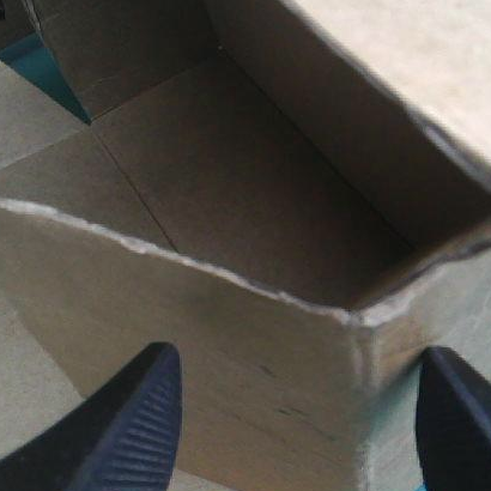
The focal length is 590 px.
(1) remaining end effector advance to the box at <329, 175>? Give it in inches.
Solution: Close to 8.9 inches.
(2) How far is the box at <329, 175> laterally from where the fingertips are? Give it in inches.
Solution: My estimate is 0.8 inches right.
